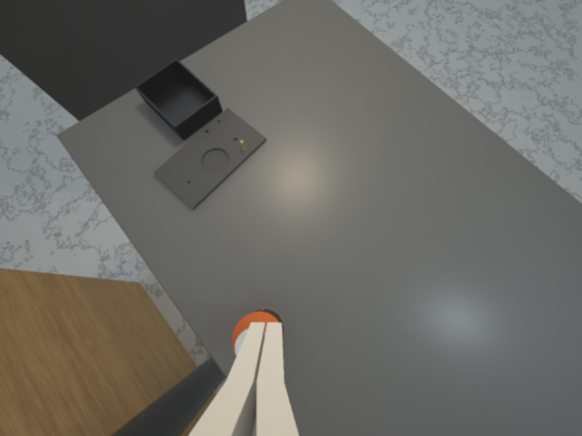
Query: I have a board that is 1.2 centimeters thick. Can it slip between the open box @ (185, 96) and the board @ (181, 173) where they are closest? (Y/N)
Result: N
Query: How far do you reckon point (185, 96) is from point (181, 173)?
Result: About 15.7 centimeters
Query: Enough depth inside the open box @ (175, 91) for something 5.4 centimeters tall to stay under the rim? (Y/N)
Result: N
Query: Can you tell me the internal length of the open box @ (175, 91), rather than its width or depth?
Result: About 10.5 centimeters
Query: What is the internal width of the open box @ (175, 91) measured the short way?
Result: About 8.3 centimeters
